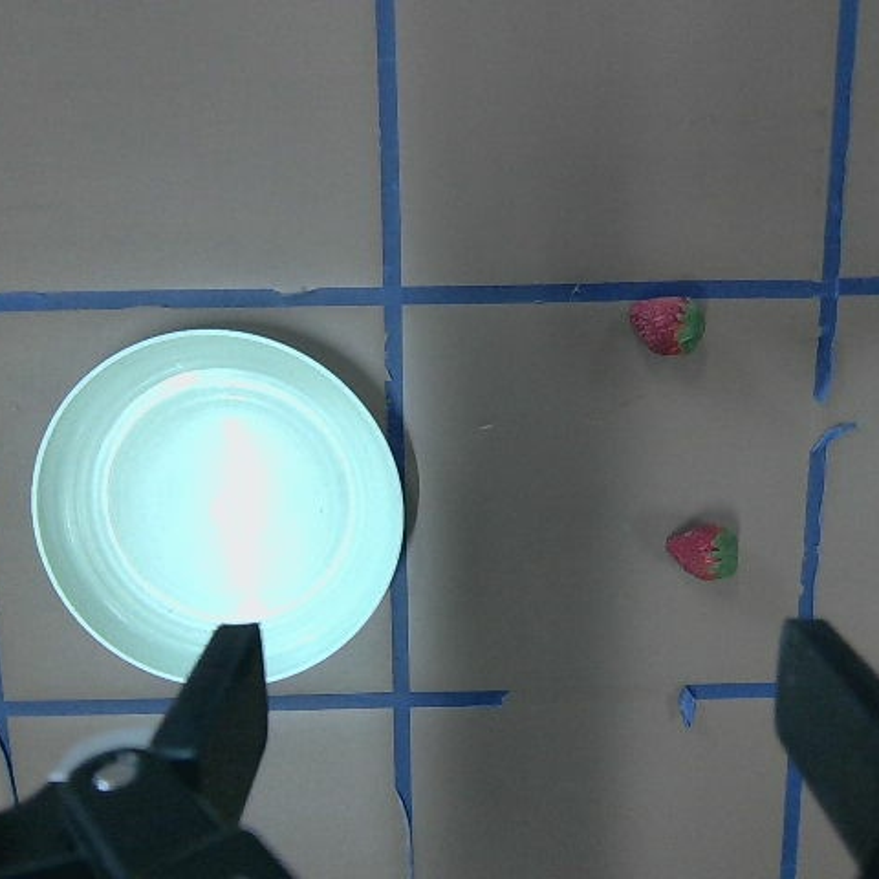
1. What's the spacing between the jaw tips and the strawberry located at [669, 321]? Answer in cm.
About 30.9 centimetres.
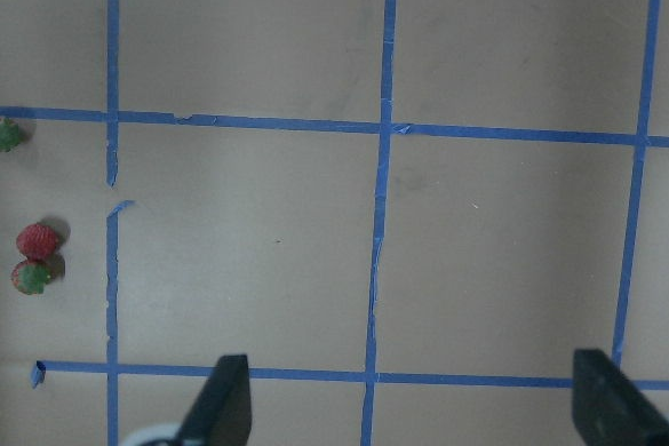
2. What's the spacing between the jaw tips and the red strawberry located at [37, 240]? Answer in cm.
About 42.7 centimetres.
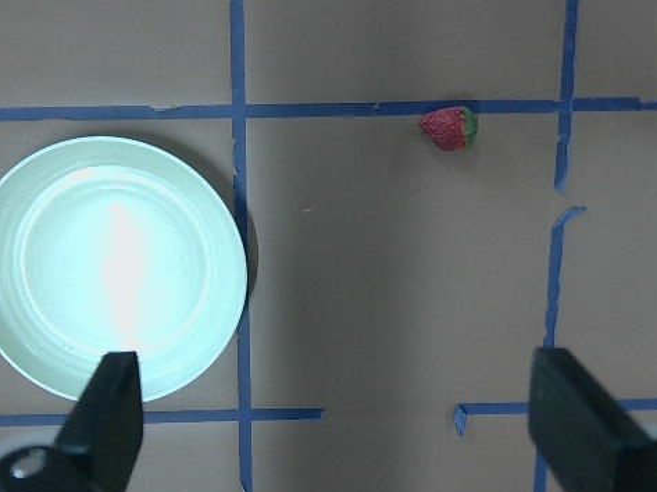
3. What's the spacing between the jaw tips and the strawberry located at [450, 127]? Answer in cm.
About 31.3 centimetres.
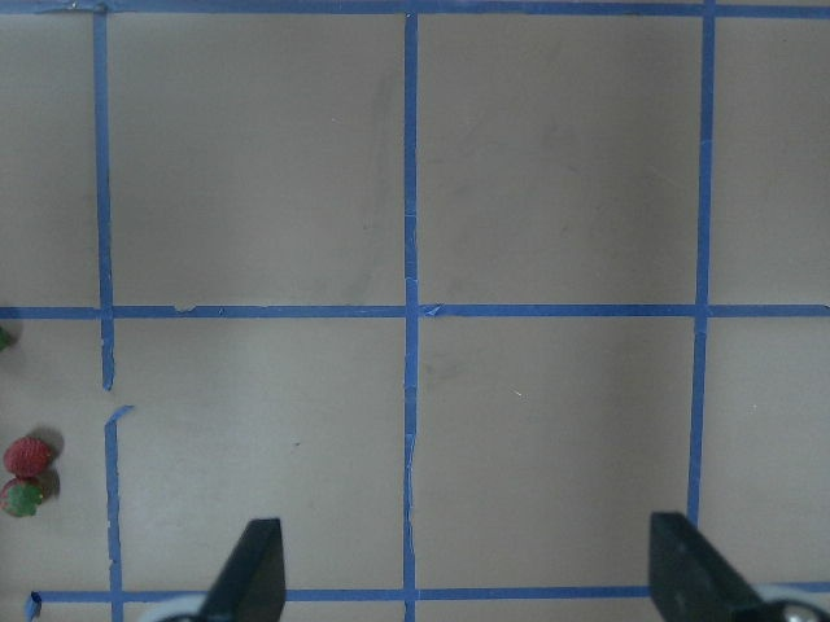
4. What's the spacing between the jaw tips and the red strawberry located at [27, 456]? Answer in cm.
About 44.5 centimetres.
